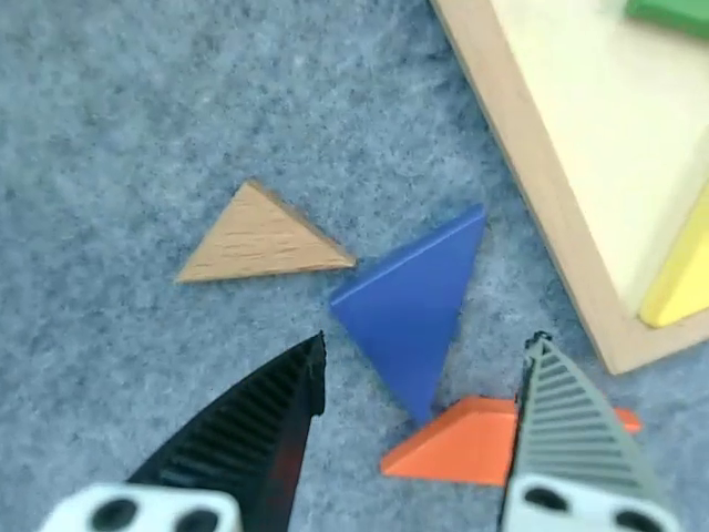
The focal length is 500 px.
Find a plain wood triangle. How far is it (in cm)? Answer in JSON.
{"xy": [259, 237], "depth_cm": 12.5}
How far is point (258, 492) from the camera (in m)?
0.080
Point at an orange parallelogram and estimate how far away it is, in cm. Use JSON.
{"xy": [463, 446], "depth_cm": 14.4}
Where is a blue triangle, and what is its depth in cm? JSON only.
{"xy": [400, 309], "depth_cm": 13.1}
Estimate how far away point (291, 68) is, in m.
0.119
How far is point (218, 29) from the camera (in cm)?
11.7
